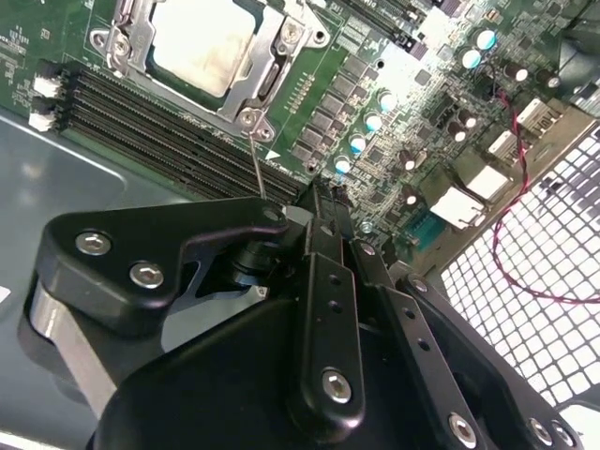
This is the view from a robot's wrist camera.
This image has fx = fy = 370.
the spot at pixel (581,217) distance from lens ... 6 inches
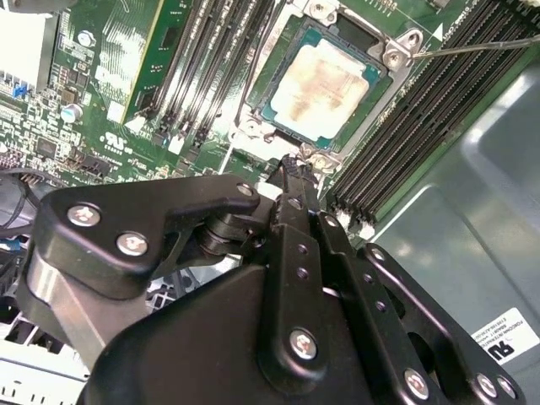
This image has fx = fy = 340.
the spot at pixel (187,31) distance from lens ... 7 inches
